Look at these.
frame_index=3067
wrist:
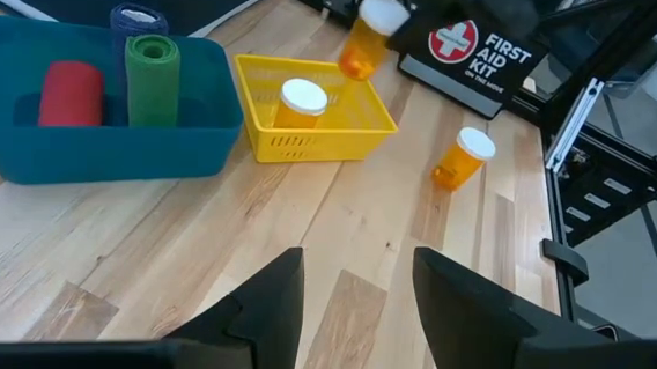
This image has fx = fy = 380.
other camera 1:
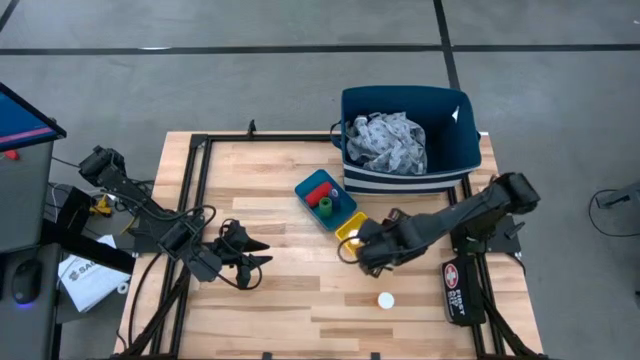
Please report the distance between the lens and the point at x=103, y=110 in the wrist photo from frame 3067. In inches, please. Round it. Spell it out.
Fourteen inches
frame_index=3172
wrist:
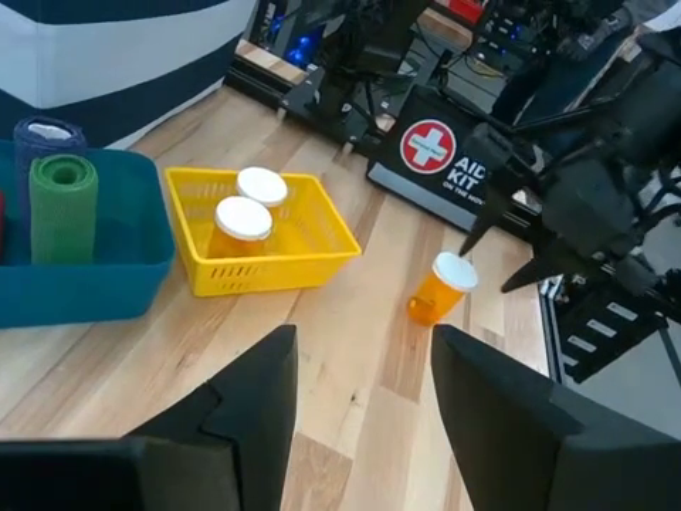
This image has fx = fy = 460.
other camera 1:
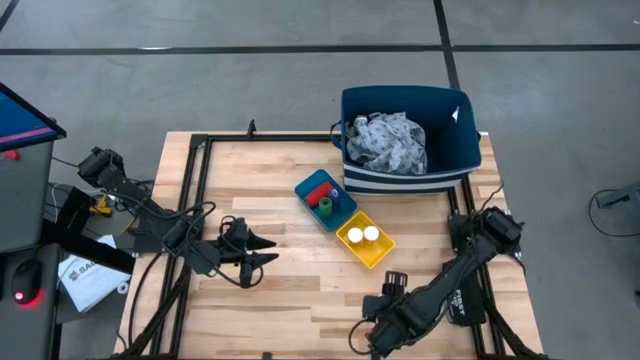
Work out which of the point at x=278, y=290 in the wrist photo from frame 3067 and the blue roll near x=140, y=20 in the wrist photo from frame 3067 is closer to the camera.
The point at x=278, y=290 in the wrist photo from frame 3067
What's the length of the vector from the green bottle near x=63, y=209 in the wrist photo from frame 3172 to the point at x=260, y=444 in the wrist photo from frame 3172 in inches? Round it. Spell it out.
Ten inches
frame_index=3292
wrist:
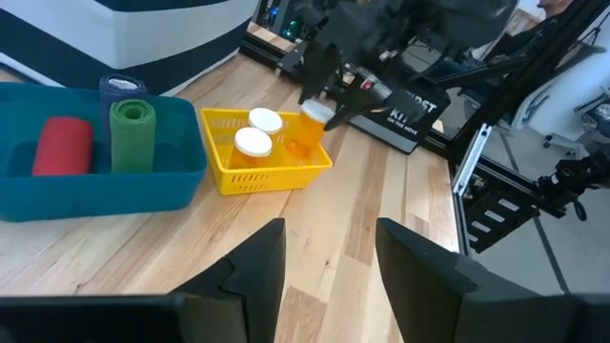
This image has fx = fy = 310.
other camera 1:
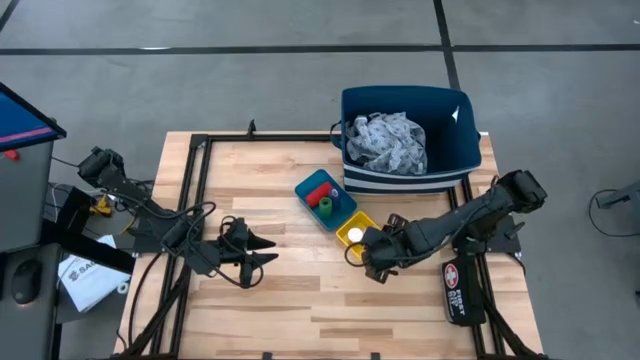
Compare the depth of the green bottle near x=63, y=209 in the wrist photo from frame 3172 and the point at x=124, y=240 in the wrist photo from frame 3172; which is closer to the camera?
The green bottle near x=63, y=209 in the wrist photo from frame 3172
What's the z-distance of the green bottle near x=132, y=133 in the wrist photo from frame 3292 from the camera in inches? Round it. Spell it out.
Eleven inches
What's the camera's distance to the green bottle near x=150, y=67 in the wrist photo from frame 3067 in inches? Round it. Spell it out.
Ten inches
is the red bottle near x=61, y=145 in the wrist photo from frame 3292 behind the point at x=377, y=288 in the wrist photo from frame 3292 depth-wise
Nope
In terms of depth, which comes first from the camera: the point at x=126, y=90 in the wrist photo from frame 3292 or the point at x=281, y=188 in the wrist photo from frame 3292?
The point at x=126, y=90 in the wrist photo from frame 3292
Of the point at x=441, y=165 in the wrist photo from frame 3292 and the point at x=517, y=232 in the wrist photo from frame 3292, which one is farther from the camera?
The point at x=517, y=232 in the wrist photo from frame 3292
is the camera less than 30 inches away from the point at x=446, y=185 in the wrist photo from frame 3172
Yep
